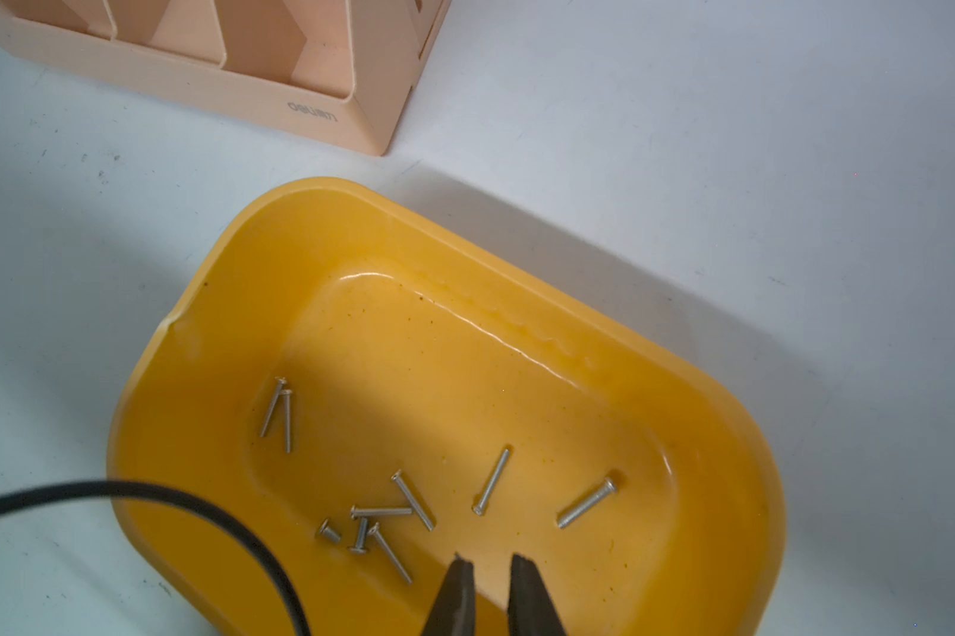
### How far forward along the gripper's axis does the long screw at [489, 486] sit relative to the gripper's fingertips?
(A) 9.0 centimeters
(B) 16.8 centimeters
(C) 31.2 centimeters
A

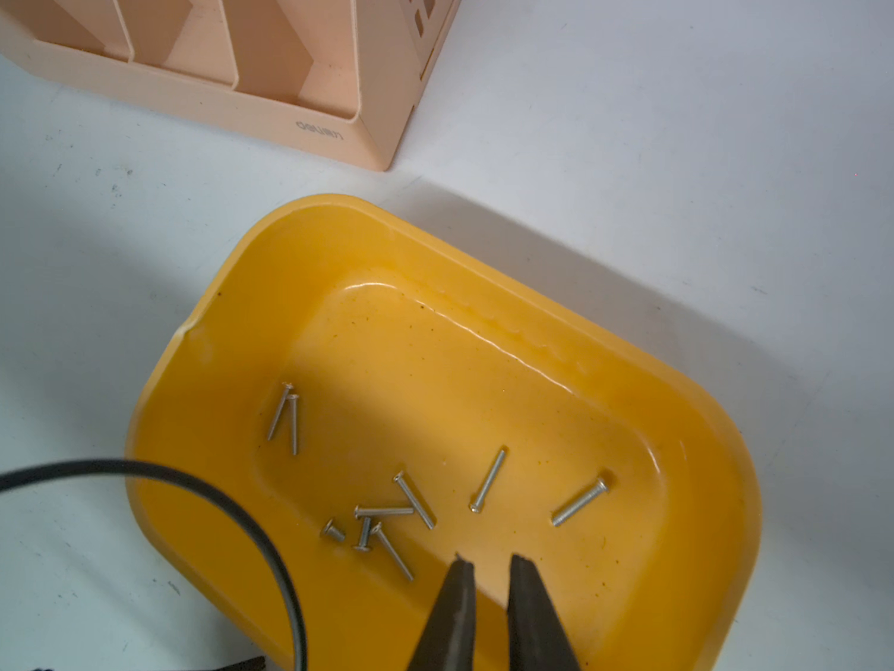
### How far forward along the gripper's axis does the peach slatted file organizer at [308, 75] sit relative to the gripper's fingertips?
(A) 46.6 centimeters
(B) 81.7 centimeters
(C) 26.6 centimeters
C

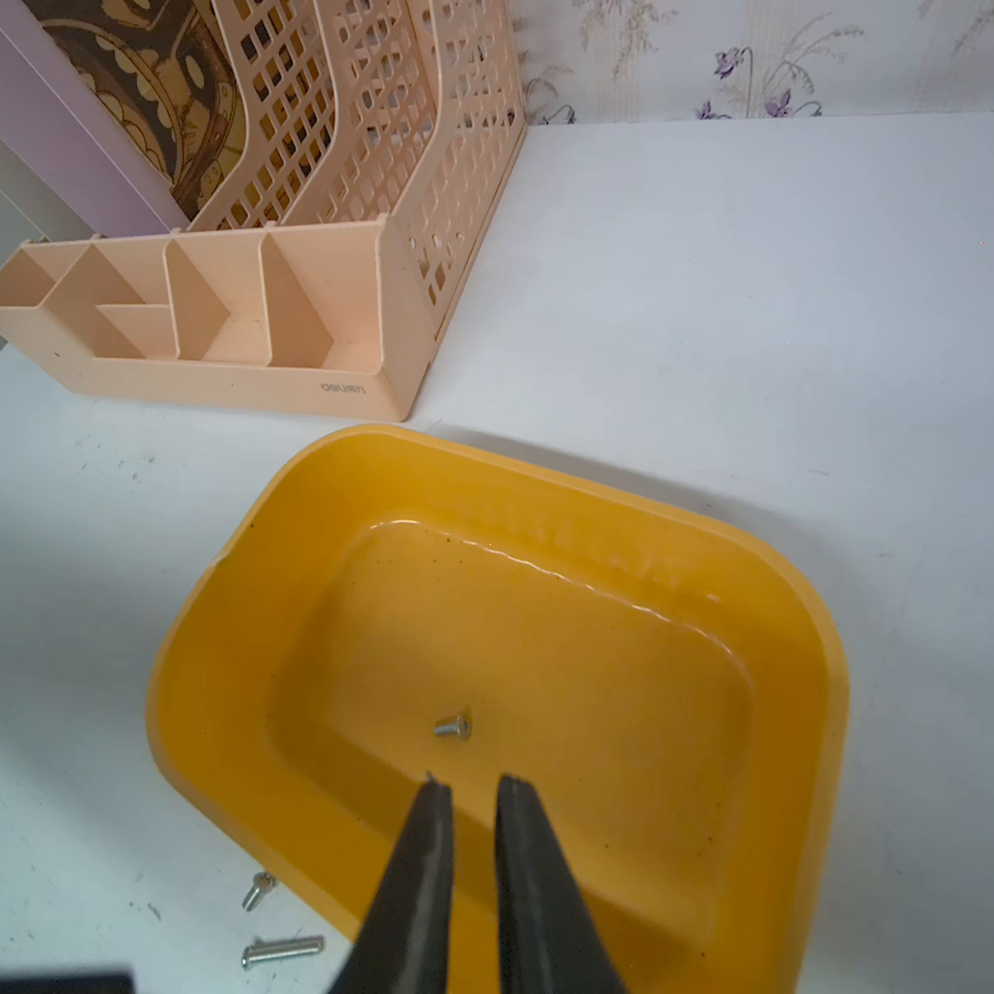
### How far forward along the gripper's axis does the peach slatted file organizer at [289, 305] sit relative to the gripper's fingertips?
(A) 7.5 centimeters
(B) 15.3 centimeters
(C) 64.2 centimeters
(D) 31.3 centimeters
D

